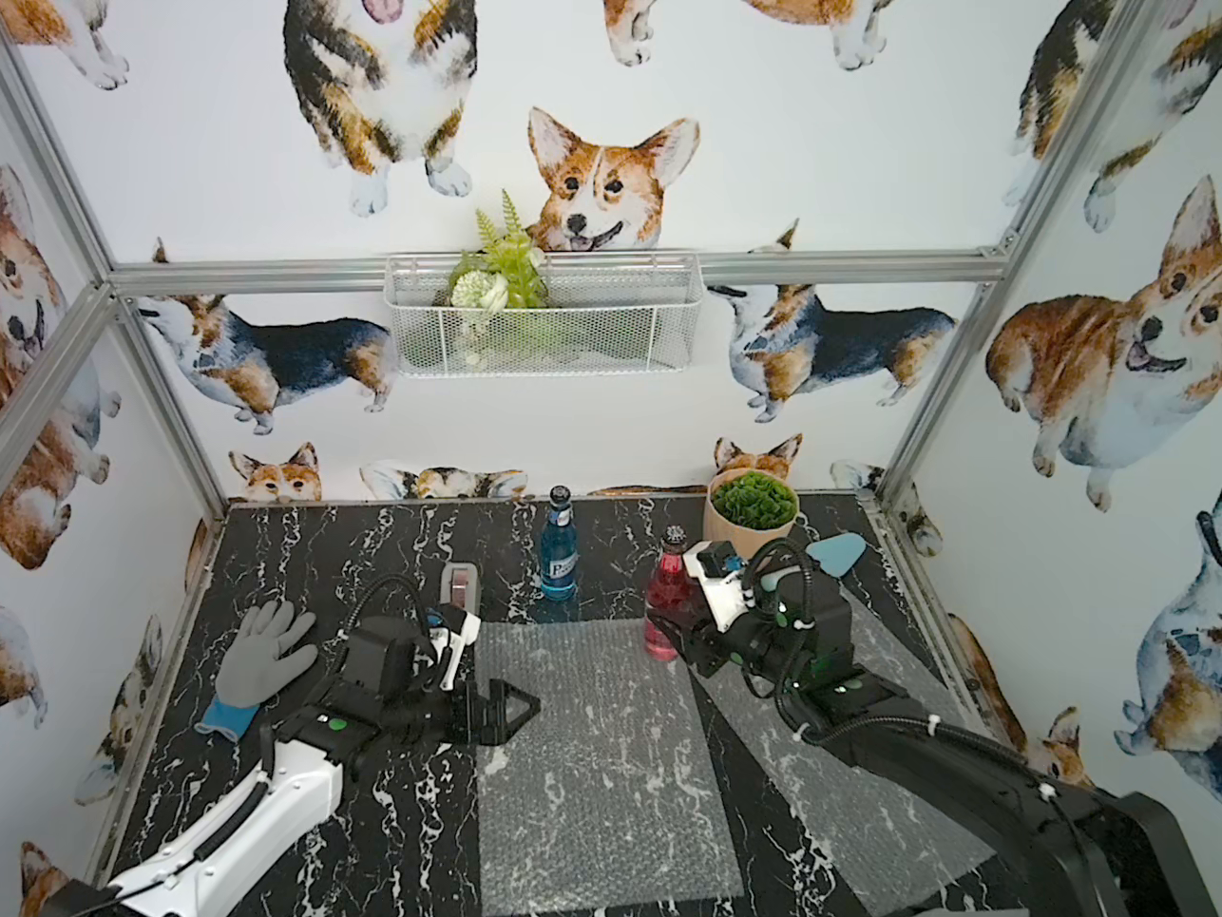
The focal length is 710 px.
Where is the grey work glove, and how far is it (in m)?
(266, 653), 1.031 m
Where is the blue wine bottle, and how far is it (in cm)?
(560, 539), 100.8 cm
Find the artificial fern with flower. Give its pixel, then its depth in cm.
(498, 293), 83.1 cm
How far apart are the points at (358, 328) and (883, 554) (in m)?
0.902
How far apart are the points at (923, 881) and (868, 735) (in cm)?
35.8
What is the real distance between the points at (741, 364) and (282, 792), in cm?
90.0
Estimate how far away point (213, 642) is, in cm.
106.0
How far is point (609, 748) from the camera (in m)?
0.945
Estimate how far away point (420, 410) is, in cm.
116.0
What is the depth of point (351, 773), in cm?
60.1
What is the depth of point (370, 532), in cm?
120.3
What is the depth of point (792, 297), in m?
1.011
